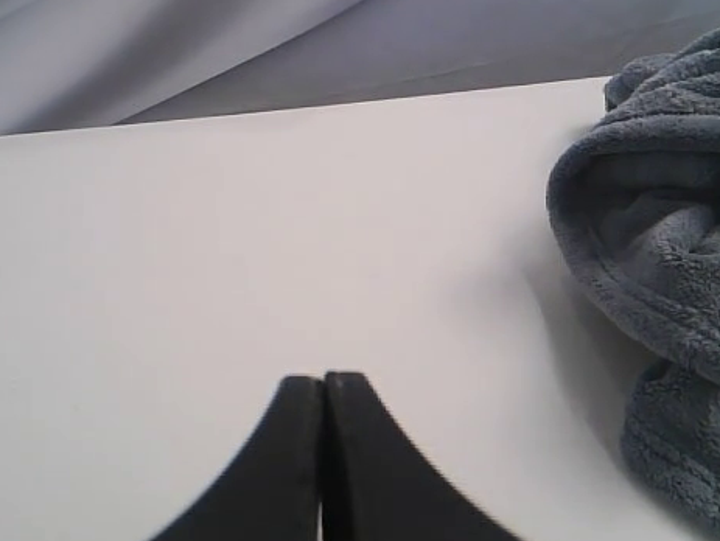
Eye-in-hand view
Measured from the camera, the closer of the towel located at (692, 260) and the spot at pixel (498, 286) is the towel located at (692, 260).
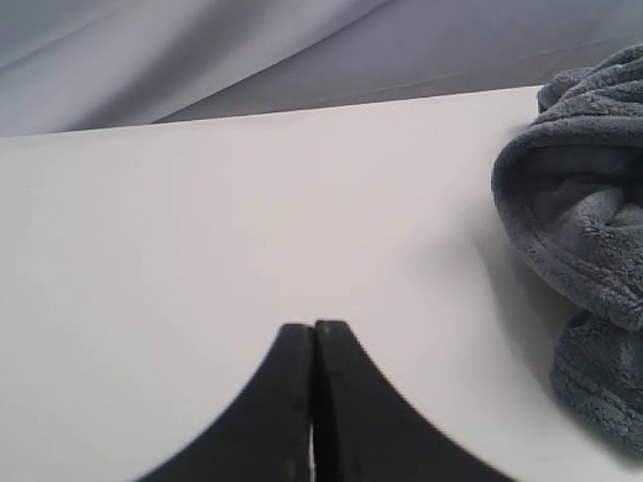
Measured from the camera, the closer of the spot at pixel (632, 350) and the spot at pixel (210, 257) is the spot at pixel (632, 350).
